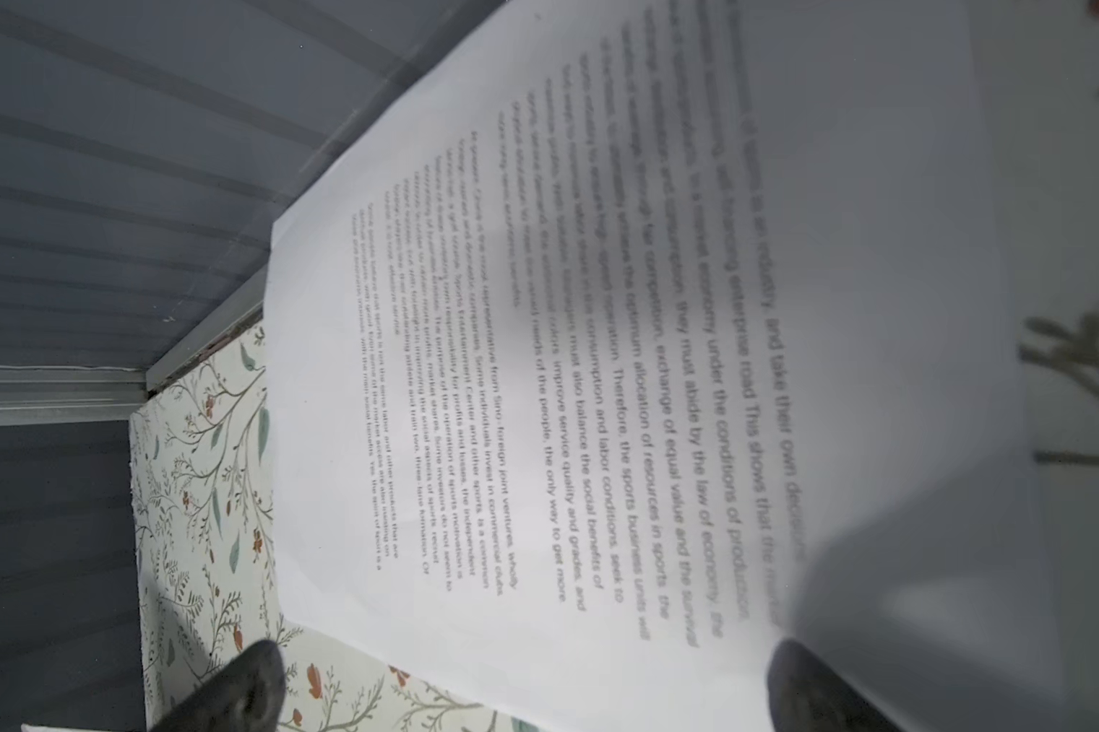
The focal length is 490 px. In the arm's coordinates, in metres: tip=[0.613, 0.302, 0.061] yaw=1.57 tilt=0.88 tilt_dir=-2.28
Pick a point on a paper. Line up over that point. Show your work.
Paper: pixel (647, 382)
Going straight down, the gripper lands at: (632, 608)
Gap right in the image: about 0.007 m
Gap up in the image: about 0.054 m
Image right, in the arm's axes = (cos(yaw), sin(yaw)) = (cos(1.57), sin(1.57)) = (0.001, 1.000)
Image up, in the arm's axes = (-sin(yaw), cos(yaw)) = (-1.000, 0.001)
Move = gap right * image right + gap up * image up = 0.007 * (0.001, 1.000) + 0.054 * (-1.000, 0.001) = (-0.054, 0.007) m
Target = tip + move = (0.613, 0.302) + (-0.054, 0.007) = (0.559, 0.309) m
Distance to move = sqrt((-0.054)^2 + 0.007^2) = 0.054 m
Lined up before the move (within 0.02 m)? 0.054 >= 0.02, so no
